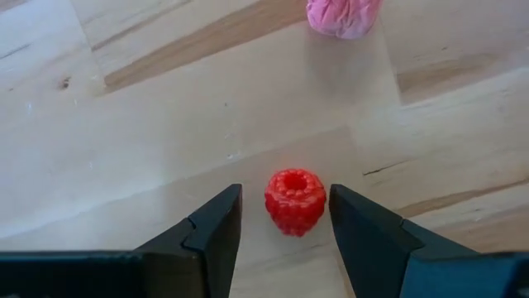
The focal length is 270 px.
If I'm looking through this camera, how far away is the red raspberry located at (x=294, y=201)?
about 10.0 cm
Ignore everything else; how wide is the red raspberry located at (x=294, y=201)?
about 2.3 cm
